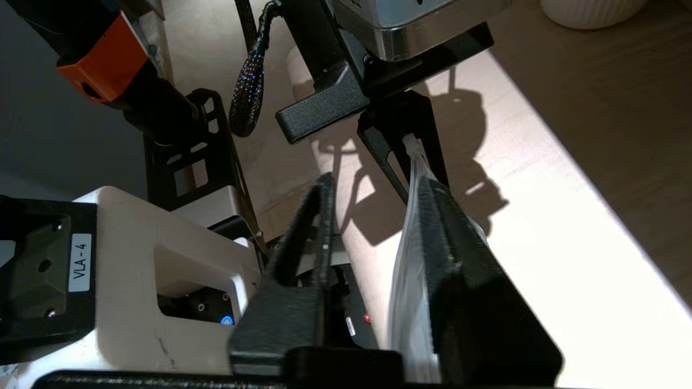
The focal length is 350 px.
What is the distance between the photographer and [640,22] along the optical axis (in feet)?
1.013

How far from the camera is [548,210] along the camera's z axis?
0.277 metres

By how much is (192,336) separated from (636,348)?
325mm

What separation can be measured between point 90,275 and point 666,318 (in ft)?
1.231

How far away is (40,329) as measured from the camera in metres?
0.192

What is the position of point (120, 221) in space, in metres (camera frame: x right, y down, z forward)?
(-0.173, 0.021, 0.262)

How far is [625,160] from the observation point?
27.2cm

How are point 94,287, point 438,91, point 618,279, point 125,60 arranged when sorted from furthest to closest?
point 125,60 > point 438,91 > point 618,279 > point 94,287

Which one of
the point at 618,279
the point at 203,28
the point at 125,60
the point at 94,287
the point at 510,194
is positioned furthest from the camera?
the point at 203,28

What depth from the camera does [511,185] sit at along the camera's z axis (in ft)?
0.968

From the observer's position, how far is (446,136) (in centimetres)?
33.4

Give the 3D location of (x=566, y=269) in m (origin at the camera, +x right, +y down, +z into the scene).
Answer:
(0.163, 0.056, 0.257)

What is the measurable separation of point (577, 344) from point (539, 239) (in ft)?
0.252

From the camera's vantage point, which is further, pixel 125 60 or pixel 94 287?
pixel 125 60

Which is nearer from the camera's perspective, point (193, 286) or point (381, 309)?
point (381, 309)

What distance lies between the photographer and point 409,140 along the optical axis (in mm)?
189

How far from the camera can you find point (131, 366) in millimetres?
219

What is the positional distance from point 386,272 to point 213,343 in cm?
16.9

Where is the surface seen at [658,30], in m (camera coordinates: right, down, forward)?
(0.272, -0.143, 0.301)

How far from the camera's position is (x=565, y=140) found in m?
0.293

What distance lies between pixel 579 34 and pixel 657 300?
0.241 metres

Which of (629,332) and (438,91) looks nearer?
(629,332)

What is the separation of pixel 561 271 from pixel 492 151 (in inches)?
4.53
